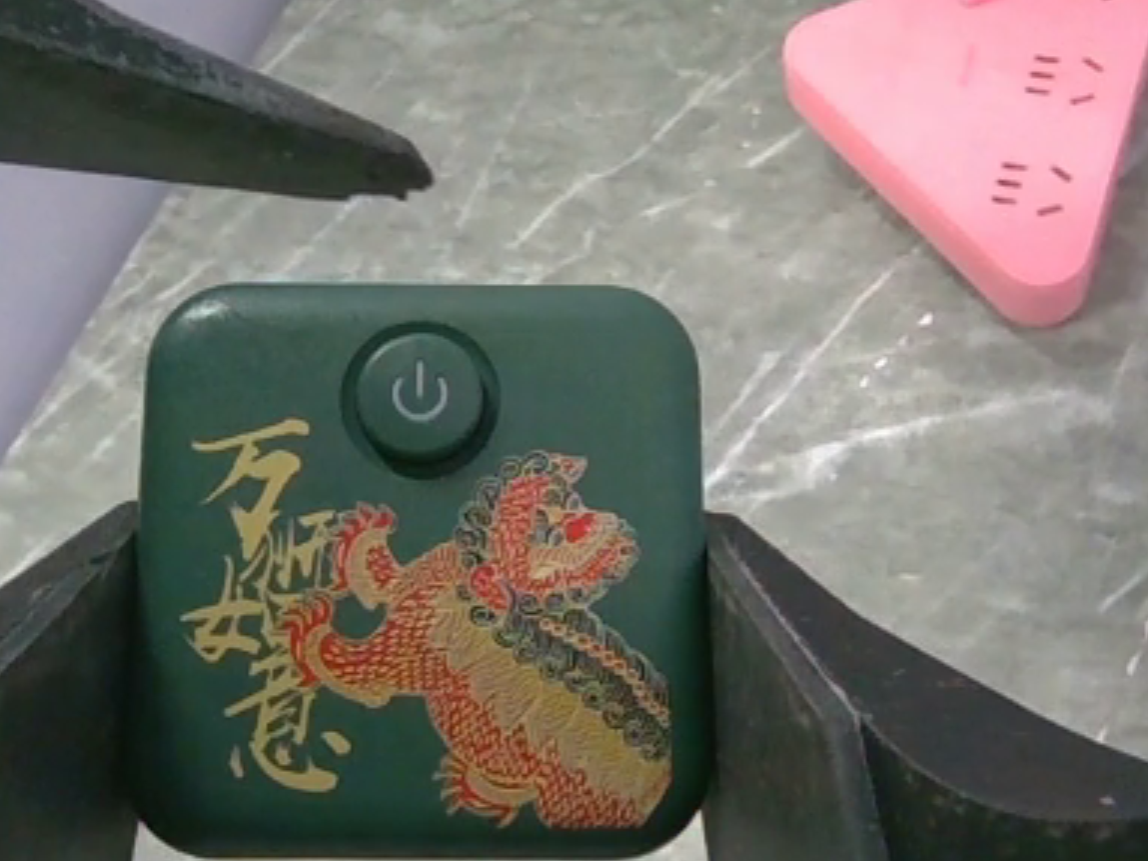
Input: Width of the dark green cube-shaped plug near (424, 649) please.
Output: 5.4cm or so.
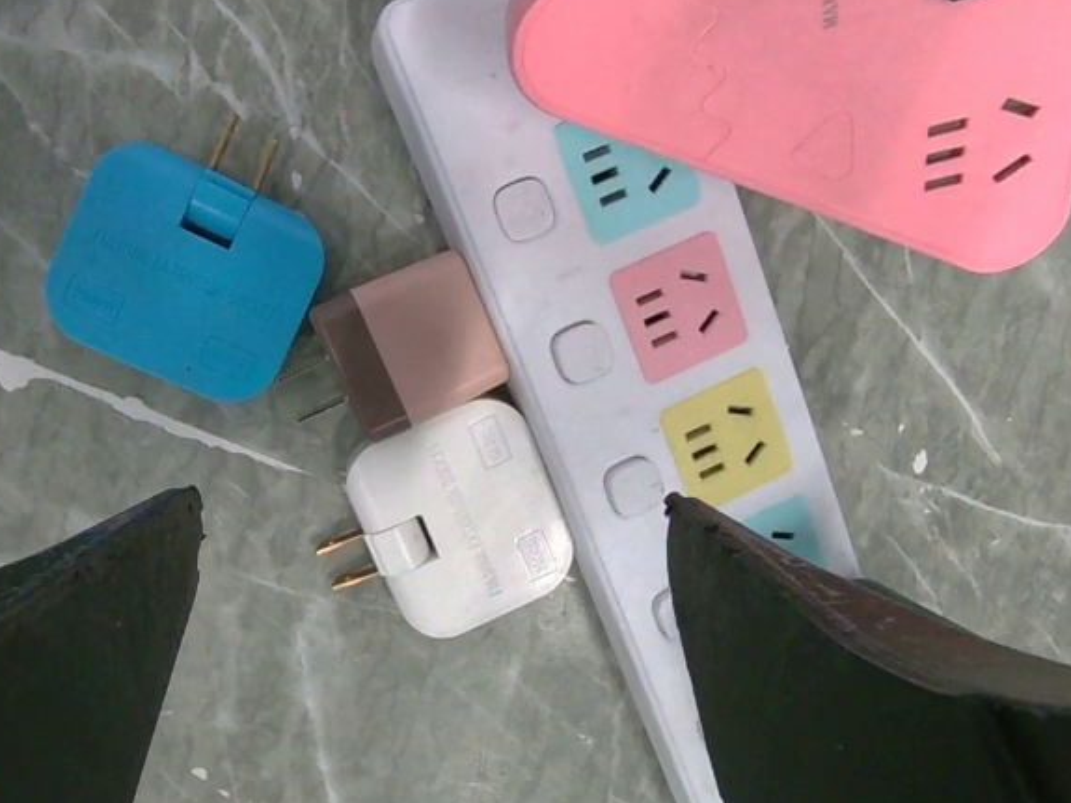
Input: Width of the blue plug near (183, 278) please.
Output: 6.4cm or so.
